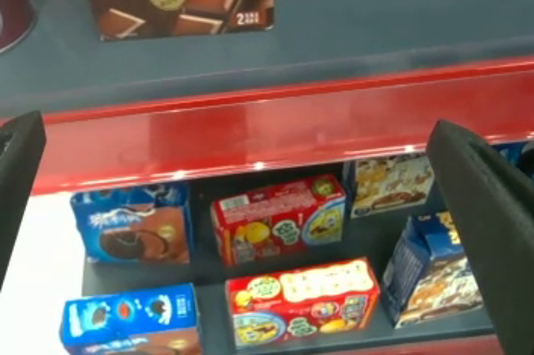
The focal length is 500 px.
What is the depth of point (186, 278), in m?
0.56
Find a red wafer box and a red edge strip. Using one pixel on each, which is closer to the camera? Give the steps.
Red wafer box: pixel (306, 301), depth ≈ 46.1 cm
Red edge strip: pixel (454, 354), depth ≈ 52.2 cm
Comparison: 46.1 < 52.2
Closer to the camera: red wafer box
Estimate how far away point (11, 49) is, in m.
0.25
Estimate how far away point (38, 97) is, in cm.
22.7
